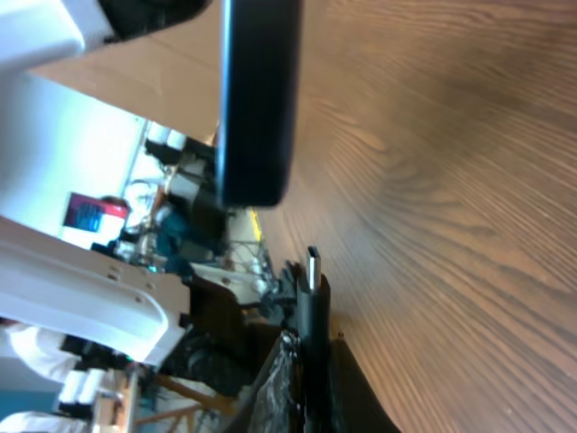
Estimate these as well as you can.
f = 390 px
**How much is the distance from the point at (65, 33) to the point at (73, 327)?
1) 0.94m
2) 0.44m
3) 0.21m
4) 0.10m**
3

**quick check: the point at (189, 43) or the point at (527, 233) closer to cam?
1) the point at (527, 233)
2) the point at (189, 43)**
1

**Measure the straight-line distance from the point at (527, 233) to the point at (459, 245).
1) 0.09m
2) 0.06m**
2

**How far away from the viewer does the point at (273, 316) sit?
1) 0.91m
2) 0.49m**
2

